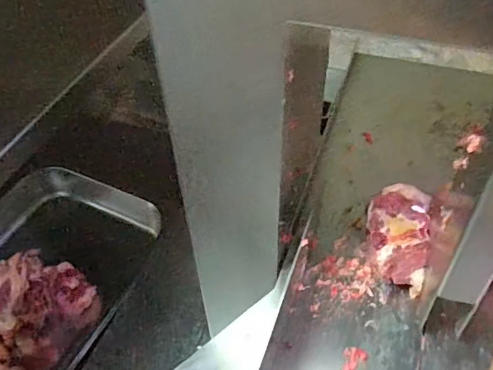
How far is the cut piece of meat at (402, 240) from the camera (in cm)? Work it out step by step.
Opposite edges: (415, 186), (411, 298)
Actual size ≈ 8.1 cm
Size in pixels = √((415 − 411)² + (298 − 186)²) = 112 px
Focal length ≈ 480 px
Depth = focal length × actual size ÷ size in pixels = 480 × 8.1 ÷ 112 = 34.7 cm
